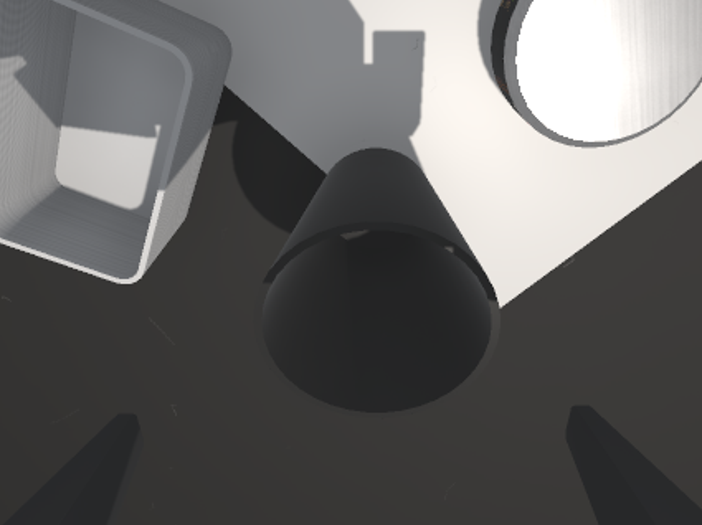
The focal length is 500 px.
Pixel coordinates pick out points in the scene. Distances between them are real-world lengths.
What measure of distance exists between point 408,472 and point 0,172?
32.4 centimetres

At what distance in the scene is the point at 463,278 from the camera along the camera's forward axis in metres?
0.20

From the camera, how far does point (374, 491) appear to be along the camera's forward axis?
398 millimetres

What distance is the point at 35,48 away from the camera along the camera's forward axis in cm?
20.5

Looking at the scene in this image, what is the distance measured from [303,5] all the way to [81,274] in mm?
203

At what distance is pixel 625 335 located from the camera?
1.018 ft

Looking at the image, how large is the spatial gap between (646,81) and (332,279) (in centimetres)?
15.9

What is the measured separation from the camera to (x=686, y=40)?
19.0cm

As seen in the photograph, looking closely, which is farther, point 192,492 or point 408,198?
point 192,492

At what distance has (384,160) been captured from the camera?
0.745 feet

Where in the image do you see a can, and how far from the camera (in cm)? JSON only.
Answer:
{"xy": [608, 32], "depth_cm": 18.9}

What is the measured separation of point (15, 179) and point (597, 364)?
1.118 feet

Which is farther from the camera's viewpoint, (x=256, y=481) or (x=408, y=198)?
(x=256, y=481)

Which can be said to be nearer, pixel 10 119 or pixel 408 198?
pixel 408 198

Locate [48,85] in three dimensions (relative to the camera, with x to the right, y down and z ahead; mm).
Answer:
(-136, -80, 226)

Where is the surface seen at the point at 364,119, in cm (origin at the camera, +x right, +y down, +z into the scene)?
(0.7, -7.1, 24.6)

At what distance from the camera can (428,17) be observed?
221mm

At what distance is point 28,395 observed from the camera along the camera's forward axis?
359mm

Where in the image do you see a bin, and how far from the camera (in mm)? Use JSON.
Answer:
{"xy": [93, 121], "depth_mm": 250}
